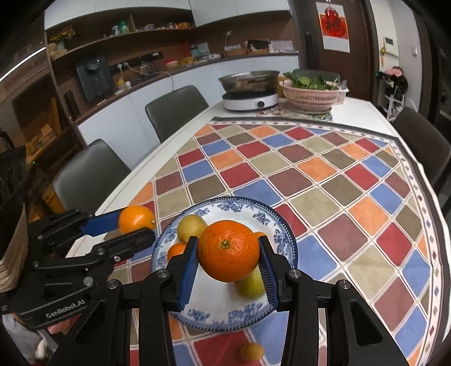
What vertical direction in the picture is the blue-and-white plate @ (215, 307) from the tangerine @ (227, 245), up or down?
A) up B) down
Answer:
B
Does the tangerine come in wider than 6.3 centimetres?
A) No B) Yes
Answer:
A
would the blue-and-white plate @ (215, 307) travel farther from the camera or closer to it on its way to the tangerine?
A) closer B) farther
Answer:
A
